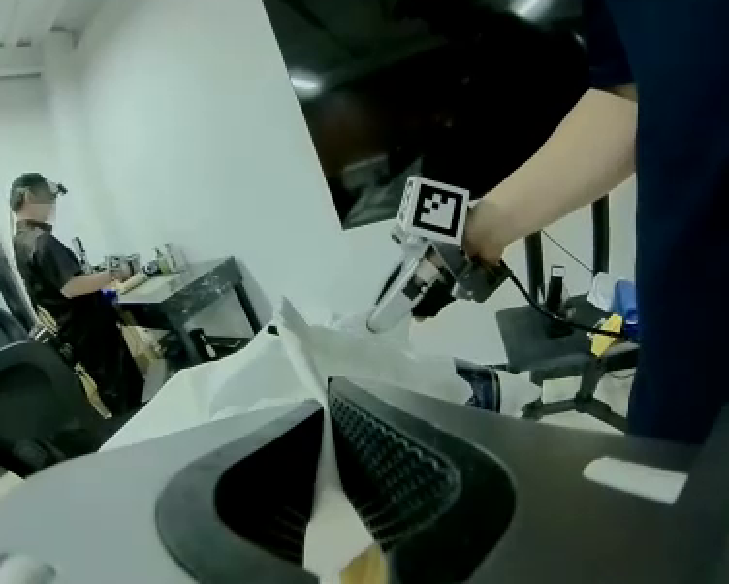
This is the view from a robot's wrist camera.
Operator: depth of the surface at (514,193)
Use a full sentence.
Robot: The z-distance from the camera to the surface at (514,193) is 0.307 metres.
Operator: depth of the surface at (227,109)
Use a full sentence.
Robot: The z-distance from the camera to the surface at (227,109) is 1.071 metres.
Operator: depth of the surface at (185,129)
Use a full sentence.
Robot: The z-distance from the camera to the surface at (185,129) is 1.177 metres.
